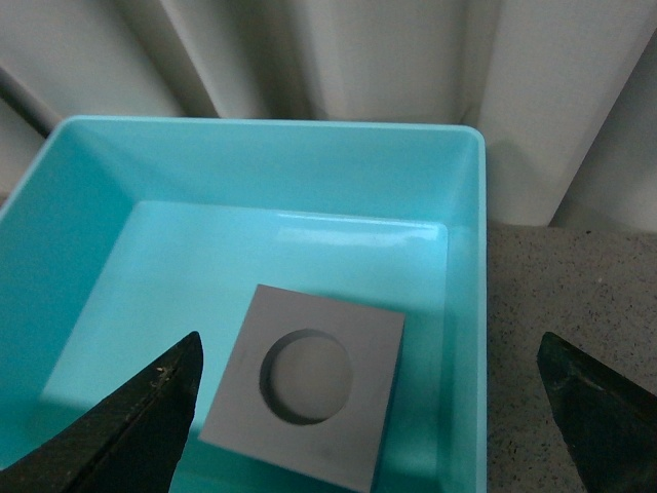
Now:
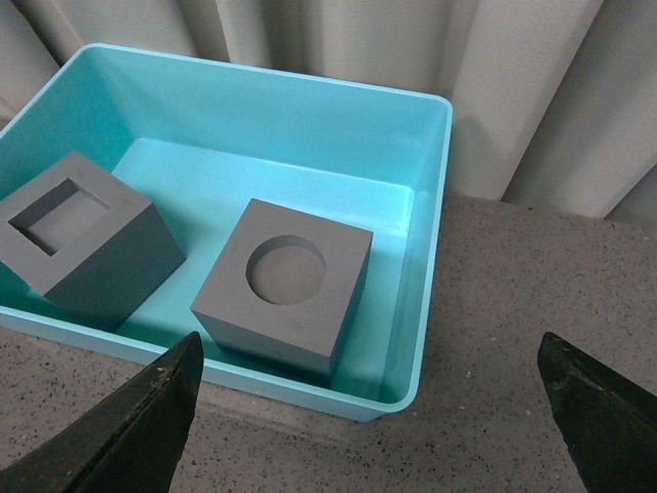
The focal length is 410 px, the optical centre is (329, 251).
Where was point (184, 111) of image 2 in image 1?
[179, 171]
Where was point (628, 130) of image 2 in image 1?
out of view
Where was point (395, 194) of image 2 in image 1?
[426, 235]
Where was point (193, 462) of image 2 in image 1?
out of view
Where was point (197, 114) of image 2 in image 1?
[193, 173]
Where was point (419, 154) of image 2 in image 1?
[448, 189]
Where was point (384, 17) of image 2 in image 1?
[387, 46]
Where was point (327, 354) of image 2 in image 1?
[367, 489]
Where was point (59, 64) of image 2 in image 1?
[46, 137]
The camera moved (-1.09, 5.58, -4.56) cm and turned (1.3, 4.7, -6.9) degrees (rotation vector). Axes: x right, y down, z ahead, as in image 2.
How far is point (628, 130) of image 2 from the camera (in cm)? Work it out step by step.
Match in image 1: out of view, so can't triangulate
Estimated depth ≈ 31.3 cm
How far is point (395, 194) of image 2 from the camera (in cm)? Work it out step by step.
Match in image 1: (426, 235)
Lens distortion: small
Corrected for the turn = (426, 235) rotated by (-1.3, -4.7, 6.9) degrees = (392, 254)
Parallax in y = 254 − 194 = 60 px
Pixels from centre = 254 − 251 = 3 px
Depth = (focal length × move down − pixels from centre × move ahead) / parallax = (410 × 5.58 − 3 × (-4.56)) / 60 = (2287.8 − (-13.68)) / 60 = 2301.48 / 60 = 38.4 cm
